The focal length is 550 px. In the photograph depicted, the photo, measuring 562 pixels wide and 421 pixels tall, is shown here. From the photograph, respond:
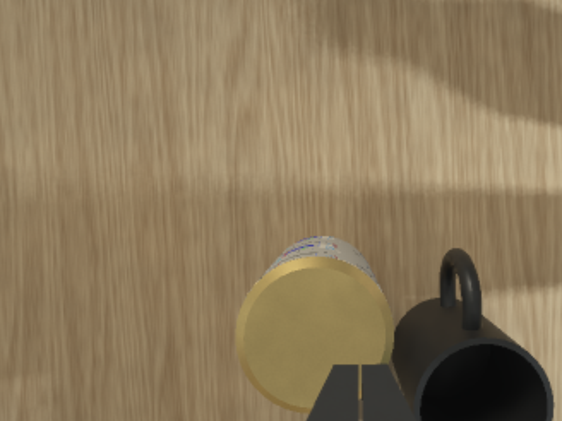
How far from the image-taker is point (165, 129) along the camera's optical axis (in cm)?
35.7

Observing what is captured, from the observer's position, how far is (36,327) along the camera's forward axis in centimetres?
36.8

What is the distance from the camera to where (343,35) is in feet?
1.131

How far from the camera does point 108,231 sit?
0.362 meters

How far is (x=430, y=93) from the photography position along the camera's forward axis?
13.40 inches

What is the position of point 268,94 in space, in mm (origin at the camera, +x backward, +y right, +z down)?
(-350, -7, -72)

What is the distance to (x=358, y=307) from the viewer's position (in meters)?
0.227

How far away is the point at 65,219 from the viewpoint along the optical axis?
0.365 metres

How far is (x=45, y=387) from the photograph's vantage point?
1.210 feet
